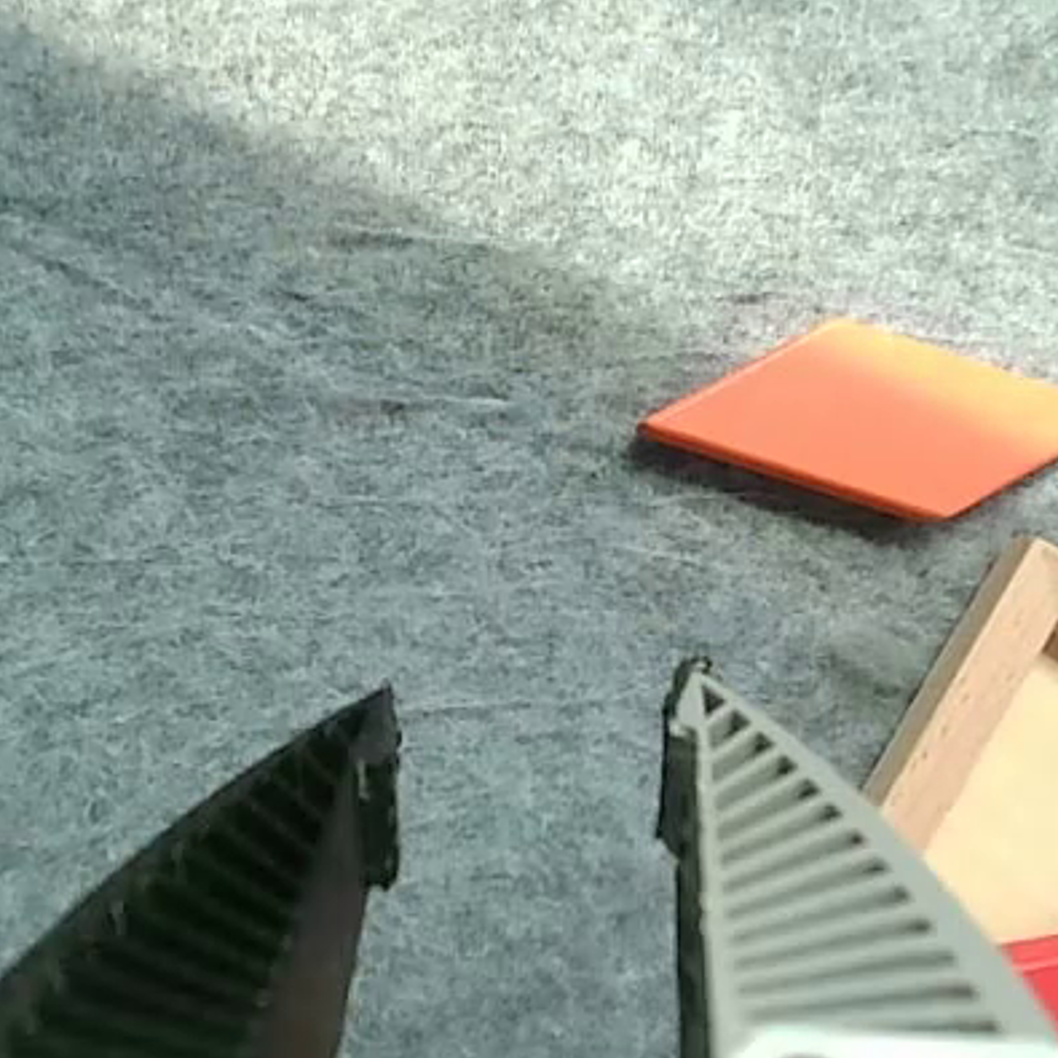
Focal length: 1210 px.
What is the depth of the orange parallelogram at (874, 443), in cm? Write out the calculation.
Physical size ≈ 2.6 cm
Edges: (857, 502), (907, 338)
Size in the image = √((907 − 857)² + (502 − 338)²) = 171 px
Distance from the camera = focal length × physical size ÷ size in the image = 1210 × 2.6 ÷ 171 = 18.4 cm
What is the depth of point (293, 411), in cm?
18.5
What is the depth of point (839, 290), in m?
0.19
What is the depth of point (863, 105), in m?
0.19
